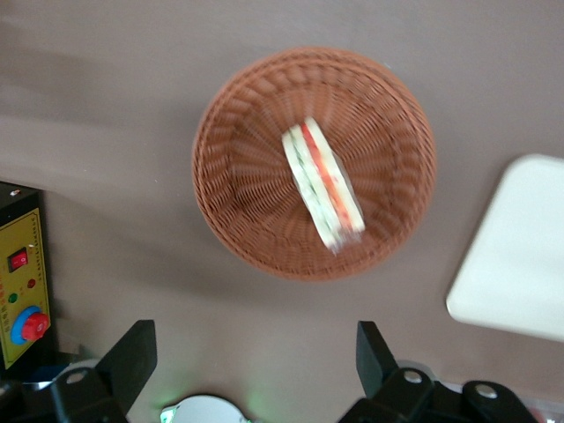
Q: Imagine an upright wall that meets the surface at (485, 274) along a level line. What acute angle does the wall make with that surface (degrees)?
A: 90
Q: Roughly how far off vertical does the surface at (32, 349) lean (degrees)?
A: 1
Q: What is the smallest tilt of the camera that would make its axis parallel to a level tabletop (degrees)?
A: 67
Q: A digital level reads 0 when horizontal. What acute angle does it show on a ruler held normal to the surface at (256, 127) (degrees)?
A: 88
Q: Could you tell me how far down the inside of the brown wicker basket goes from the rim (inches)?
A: 1.7
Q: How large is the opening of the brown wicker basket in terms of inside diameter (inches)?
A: 10.8
